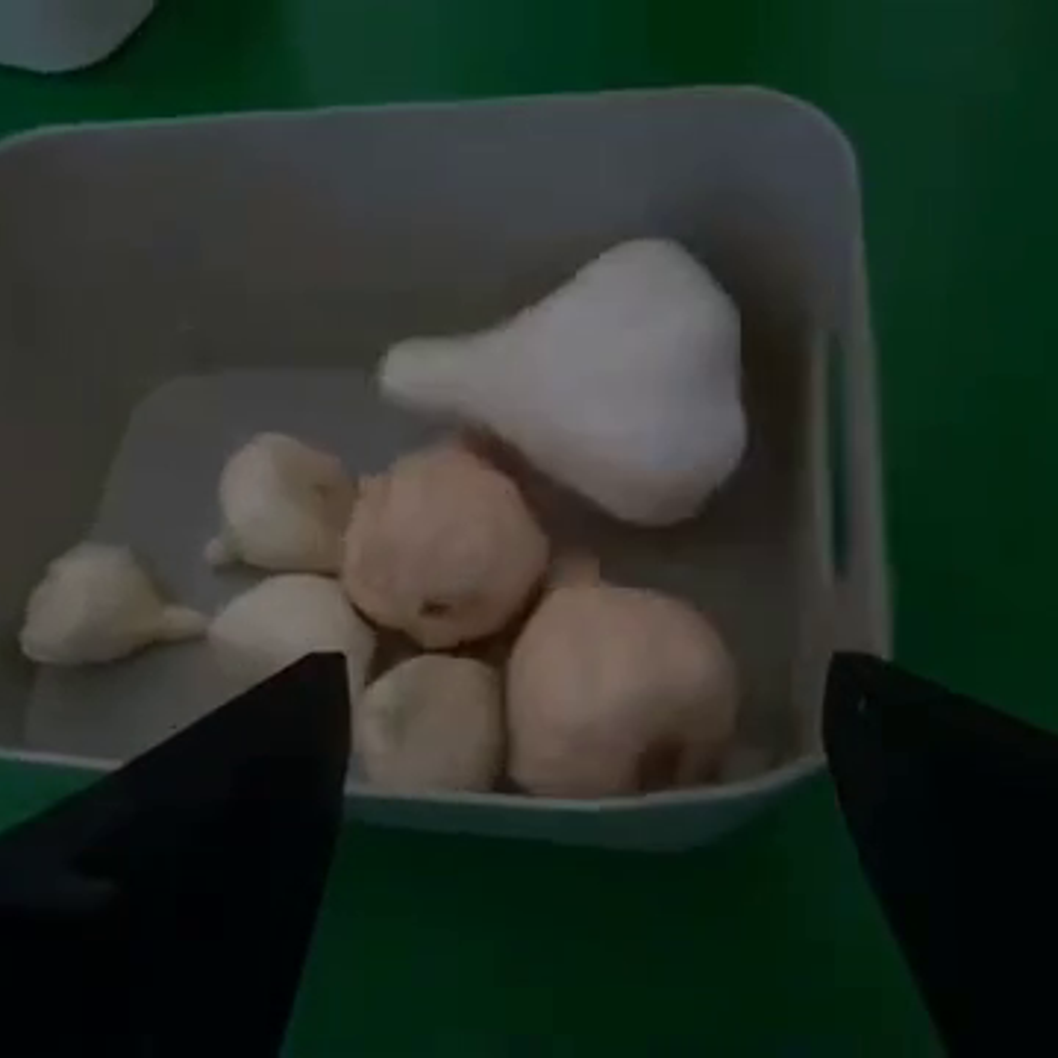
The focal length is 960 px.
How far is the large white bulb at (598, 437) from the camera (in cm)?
21.6
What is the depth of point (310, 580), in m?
0.225
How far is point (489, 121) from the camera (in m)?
0.195
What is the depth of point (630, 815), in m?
0.162
